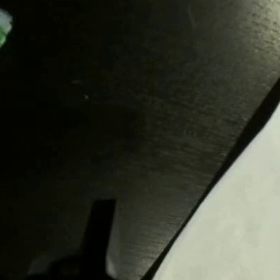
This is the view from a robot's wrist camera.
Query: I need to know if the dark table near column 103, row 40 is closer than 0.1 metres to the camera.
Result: nope
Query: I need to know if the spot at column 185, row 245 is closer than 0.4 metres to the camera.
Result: yep
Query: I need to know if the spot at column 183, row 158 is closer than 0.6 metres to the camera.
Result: yep
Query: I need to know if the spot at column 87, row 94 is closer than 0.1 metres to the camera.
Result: nope
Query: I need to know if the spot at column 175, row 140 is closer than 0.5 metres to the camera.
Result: yep
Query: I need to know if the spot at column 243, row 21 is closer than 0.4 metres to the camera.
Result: yep
